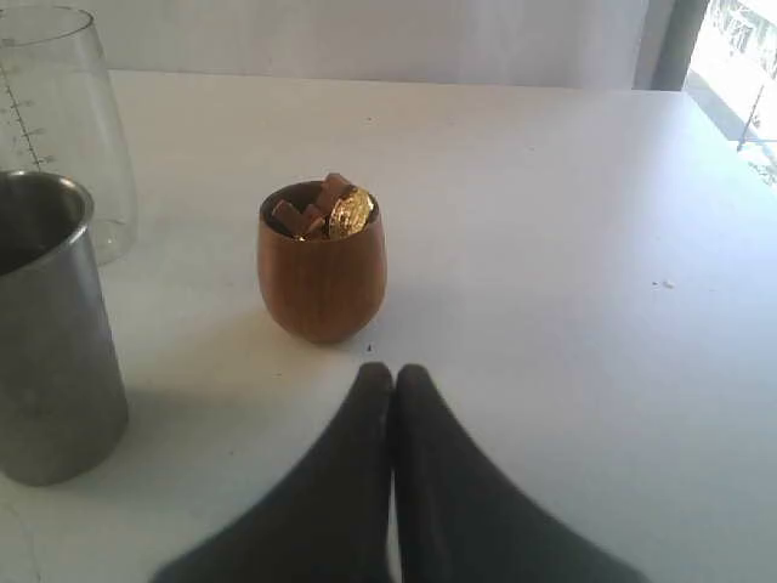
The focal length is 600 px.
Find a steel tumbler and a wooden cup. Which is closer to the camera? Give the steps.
Steel tumbler: at (49, 352), depth ≈ 23.9 cm
Wooden cup: at (322, 273), depth ≈ 30.8 cm
Comparison: 23.9 < 30.8
Answer: steel tumbler
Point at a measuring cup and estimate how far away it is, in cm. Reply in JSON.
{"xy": [67, 122], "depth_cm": 36.0}
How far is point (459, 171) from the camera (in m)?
0.536
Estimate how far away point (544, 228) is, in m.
0.459
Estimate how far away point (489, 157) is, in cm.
56.2
